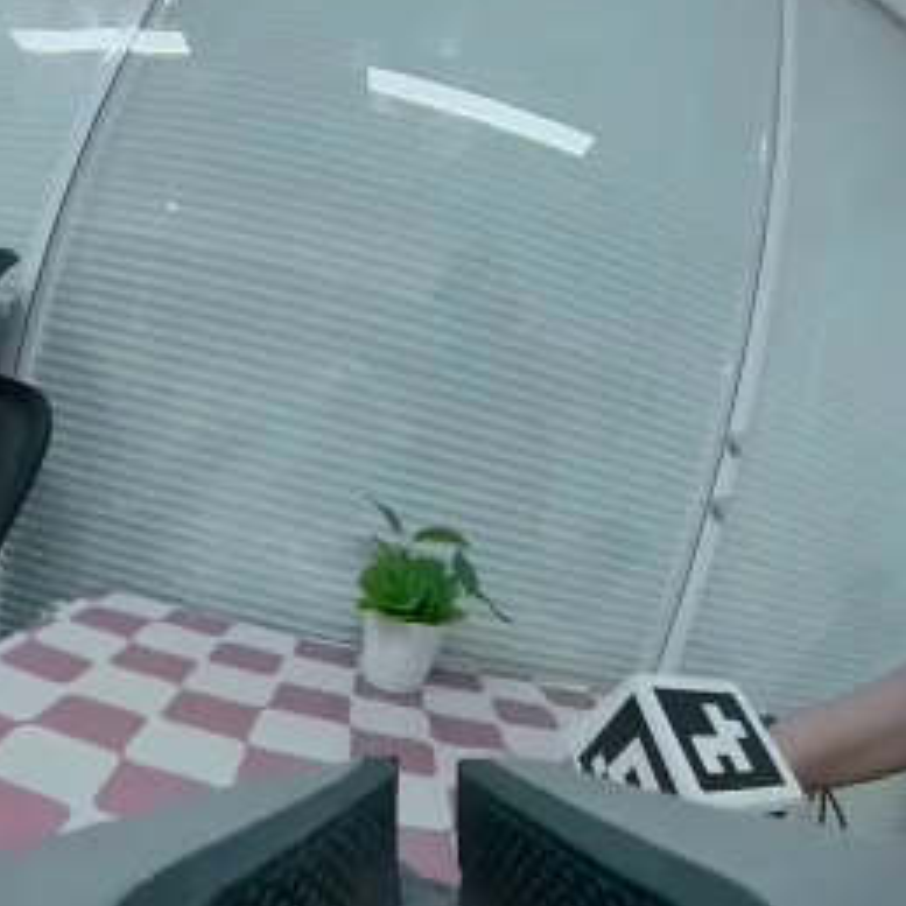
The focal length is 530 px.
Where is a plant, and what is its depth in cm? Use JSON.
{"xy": [414, 585], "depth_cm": 63.6}
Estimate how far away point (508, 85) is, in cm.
70.1
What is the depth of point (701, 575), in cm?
80.0
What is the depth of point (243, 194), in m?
0.681
